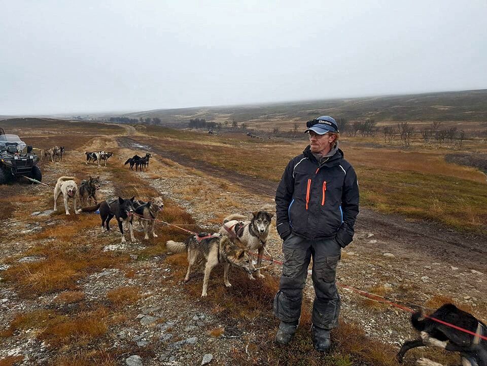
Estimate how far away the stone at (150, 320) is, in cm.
521.5
